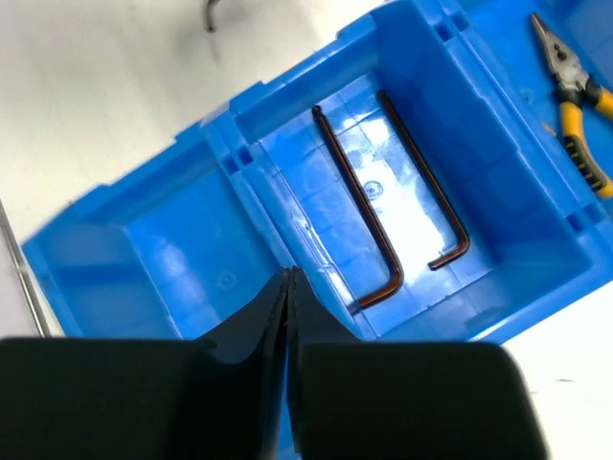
Which way, left or right in the image, would the hex key at pixel x=458, y=251 be shoved if the pliers at pixel x=578, y=88 were pushed straight into it?
Left

Suppose a robot drags the pliers at pixel x=578, y=88 a little to the right. Relative to the image, is that away from the centre or toward the centre?
Away from the centre

Turn the image a quarter turn counterclockwise. Which of the hex key at pixel x=458, y=251 or the pliers at pixel x=578, y=88 would then be further right?
The hex key

A stop to keep the hex key at pixel x=458, y=251 from being shoved away by the gripper should go on which side of the hex key at pixel x=458, y=251, left or right, in the camera's view?
Right

